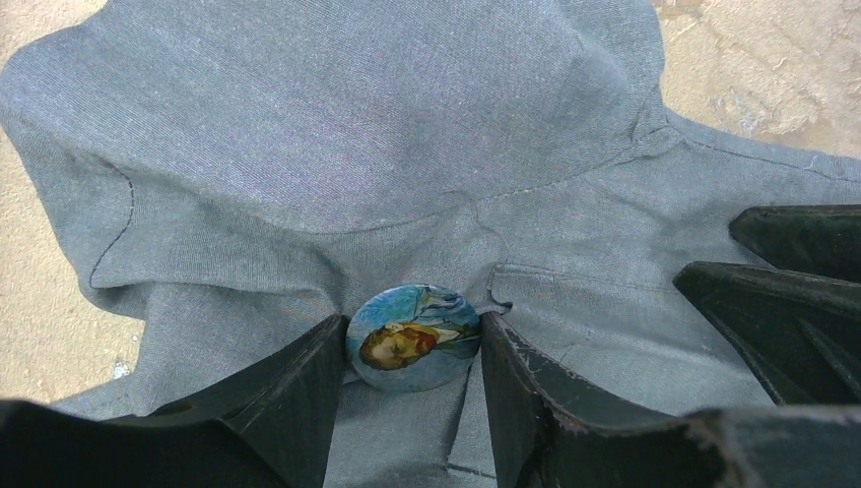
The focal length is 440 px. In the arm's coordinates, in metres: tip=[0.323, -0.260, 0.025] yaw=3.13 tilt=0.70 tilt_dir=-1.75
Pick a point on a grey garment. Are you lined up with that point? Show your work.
Grey garment: pixel (294, 155)
Spot straight below the gripper: (414, 322)
Offset right in the image: about -0.034 m
Offset up in the image: about 0.054 m
Image right, in the arm's axes = (cos(yaw), sin(yaw)) = (cos(3.13), sin(3.13)) = (-1.000, 0.012)
Image up, in the arm's axes = (-sin(yaw), cos(yaw)) = (-0.012, -1.000)
Move = offset right * image right + offset up * image up = -0.034 * (-1.000, 0.012) + 0.054 * (-0.012, -1.000) = (0.033, -0.054) m
Goal = tip + move = (0.323, -0.260) + (0.033, -0.054) = (0.356, -0.314) m
Distance to move = sqrt(0.033^2 + (-0.054)^2) = 0.063 m
Lined up (within 0.02 m)? 0.063 >= 0.02, so no
